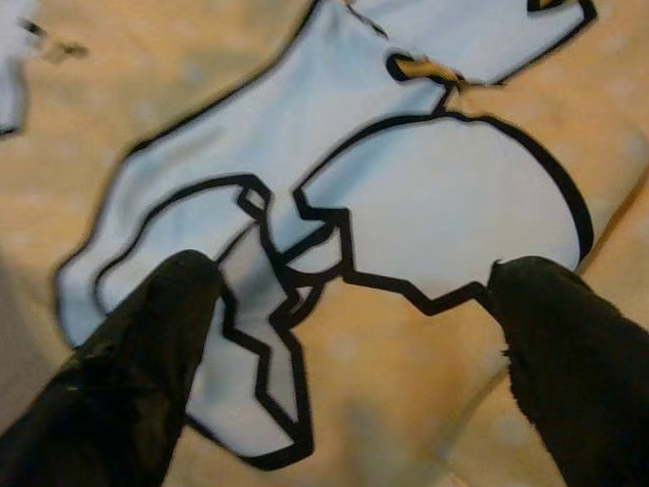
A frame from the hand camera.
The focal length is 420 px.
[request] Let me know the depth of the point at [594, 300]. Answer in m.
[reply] 0.076m
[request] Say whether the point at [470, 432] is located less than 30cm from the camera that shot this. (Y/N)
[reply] Y
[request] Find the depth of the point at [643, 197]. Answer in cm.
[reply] 14.8cm
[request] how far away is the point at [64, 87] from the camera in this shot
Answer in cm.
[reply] 21.8cm
